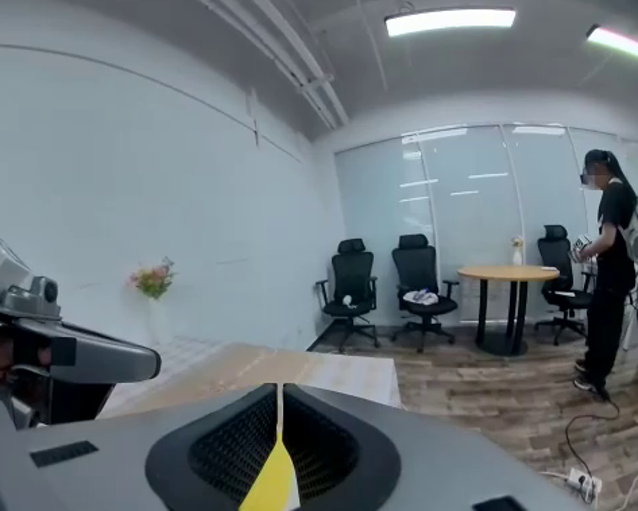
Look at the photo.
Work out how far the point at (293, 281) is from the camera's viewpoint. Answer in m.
Approx. 1.901 m.
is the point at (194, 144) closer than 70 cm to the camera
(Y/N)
N.
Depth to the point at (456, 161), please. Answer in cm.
Approx. 226.9 cm.
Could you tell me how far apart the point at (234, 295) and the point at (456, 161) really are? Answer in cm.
Approx. 286.1 cm.
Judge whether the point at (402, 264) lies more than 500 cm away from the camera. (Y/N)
N.
